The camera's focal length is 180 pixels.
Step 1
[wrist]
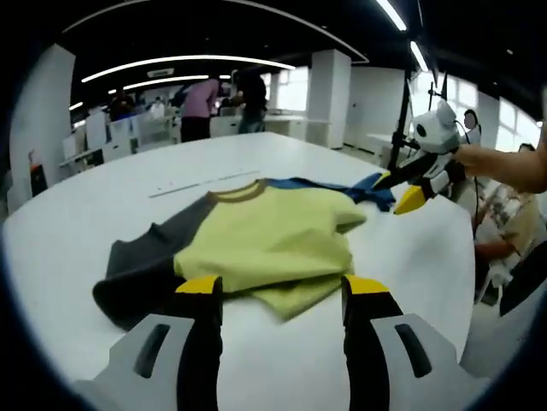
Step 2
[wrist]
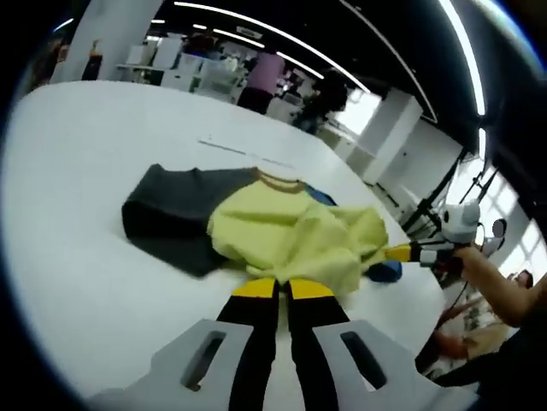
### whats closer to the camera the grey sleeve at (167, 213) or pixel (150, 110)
grey sleeve at (167, 213)

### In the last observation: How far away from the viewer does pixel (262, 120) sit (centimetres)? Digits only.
85.3

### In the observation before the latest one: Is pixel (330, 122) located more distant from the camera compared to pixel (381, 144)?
Yes

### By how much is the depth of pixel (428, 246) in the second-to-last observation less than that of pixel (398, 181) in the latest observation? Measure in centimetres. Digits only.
393.5

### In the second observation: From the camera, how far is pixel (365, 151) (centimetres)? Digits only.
348.9

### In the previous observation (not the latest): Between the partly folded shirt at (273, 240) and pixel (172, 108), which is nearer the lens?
partly folded shirt at (273, 240)

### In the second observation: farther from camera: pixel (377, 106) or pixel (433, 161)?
pixel (377, 106)

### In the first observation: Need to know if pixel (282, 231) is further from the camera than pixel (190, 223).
No

